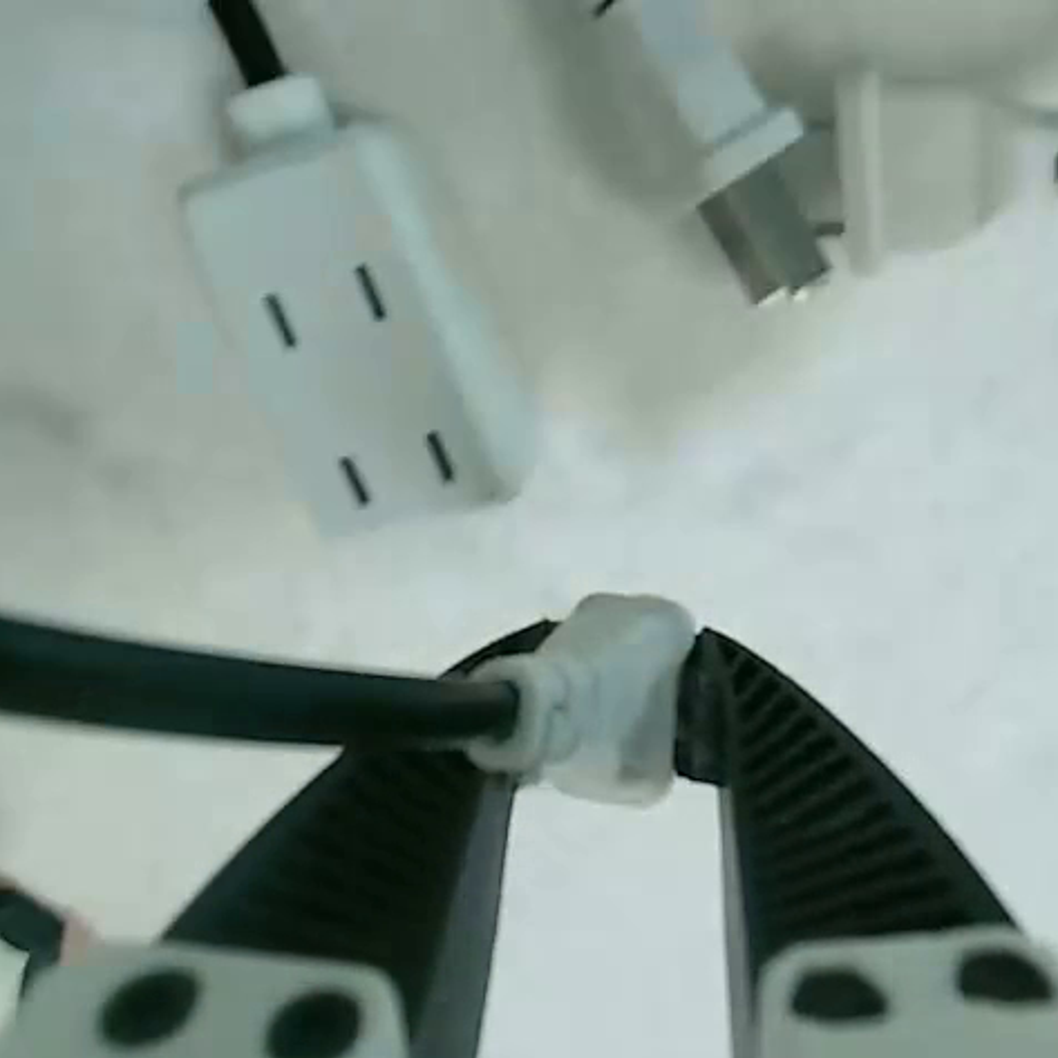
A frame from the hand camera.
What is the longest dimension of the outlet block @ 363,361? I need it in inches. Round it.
~2 inches
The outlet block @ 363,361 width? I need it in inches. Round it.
~1 inch
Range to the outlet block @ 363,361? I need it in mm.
~119 millimetres
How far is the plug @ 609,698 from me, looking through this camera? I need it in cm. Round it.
~12 centimetres
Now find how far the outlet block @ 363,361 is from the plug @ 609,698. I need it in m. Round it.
~0.05 metres
